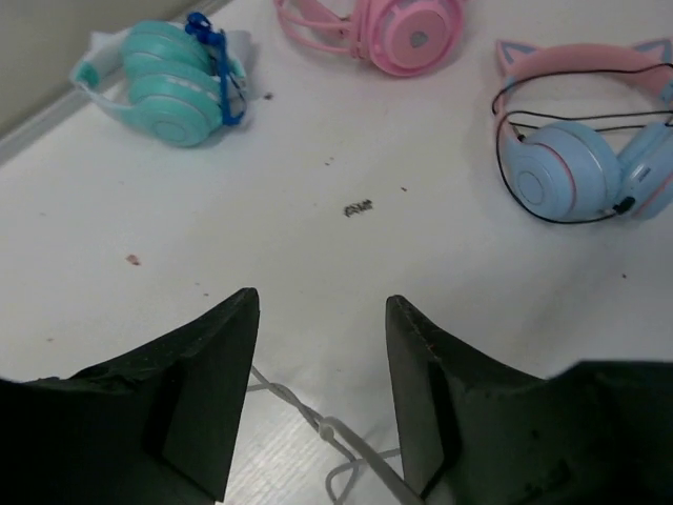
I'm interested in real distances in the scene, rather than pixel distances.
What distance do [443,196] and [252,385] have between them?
248 mm

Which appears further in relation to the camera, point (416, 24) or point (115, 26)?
point (115, 26)

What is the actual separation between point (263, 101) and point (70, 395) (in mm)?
447

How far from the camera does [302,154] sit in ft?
1.40

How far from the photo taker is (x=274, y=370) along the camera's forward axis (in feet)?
1.16

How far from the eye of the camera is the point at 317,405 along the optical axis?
1.127 feet

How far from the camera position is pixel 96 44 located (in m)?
0.42

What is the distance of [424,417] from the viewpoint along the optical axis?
8.8cm

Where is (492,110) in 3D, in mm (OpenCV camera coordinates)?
(159, -148, 418)

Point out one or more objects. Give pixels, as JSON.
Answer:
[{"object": "cable", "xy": [338, 442]}]

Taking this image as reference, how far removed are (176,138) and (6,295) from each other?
8.72 inches

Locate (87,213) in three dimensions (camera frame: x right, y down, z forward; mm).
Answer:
(-253, -44, 417)

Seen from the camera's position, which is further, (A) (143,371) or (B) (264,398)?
(B) (264,398)

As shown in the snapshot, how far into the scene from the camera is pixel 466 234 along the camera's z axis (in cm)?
38.7

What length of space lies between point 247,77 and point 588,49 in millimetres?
360

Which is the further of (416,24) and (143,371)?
(416,24)

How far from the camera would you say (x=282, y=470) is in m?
0.33

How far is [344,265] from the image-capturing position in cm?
38.3
